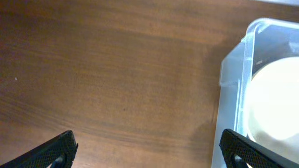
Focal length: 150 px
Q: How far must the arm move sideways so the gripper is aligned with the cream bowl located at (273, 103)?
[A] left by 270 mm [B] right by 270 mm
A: B
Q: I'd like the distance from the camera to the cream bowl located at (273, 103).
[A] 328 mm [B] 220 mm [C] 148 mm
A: A
